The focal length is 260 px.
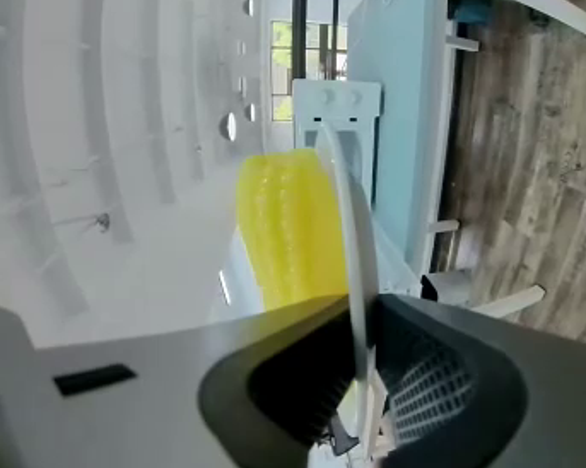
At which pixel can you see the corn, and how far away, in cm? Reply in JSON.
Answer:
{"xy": [289, 228], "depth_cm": 11.4}

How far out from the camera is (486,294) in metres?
1.27

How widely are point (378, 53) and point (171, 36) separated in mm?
5312

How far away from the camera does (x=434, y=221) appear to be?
5.374 ft

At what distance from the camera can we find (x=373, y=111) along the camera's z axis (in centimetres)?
63.3

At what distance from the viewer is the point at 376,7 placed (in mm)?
569

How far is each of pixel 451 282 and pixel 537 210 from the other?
774mm

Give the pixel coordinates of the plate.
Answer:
(361,251)

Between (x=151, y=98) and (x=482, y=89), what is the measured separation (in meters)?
5.03

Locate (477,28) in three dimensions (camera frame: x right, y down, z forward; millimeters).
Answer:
(978, -1134, 883)

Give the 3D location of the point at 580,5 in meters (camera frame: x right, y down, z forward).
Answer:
(0.991, -0.788, 0.303)

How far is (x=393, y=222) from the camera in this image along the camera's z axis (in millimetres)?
666

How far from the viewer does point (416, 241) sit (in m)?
0.59

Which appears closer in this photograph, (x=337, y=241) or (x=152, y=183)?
(x=337, y=241)

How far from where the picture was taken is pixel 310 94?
61.3 cm

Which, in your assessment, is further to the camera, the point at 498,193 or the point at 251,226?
the point at 498,193

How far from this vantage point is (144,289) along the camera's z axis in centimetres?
361.5

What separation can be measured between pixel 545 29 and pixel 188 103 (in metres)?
6.05

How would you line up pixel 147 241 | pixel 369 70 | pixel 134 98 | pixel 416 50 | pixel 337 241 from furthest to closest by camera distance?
pixel 147 241 > pixel 134 98 > pixel 369 70 > pixel 416 50 > pixel 337 241
